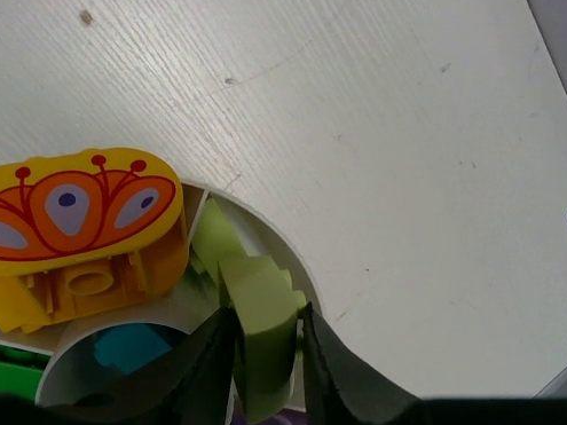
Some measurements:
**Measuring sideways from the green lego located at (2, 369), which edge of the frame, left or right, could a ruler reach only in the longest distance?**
right

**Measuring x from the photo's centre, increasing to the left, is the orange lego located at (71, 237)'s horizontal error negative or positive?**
positive

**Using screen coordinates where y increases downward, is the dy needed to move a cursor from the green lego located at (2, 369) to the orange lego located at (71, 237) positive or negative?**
negative

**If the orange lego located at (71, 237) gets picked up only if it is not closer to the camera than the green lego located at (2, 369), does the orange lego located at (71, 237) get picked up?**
no

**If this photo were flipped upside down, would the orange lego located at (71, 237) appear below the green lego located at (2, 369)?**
yes

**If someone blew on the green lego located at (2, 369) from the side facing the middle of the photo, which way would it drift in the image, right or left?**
left

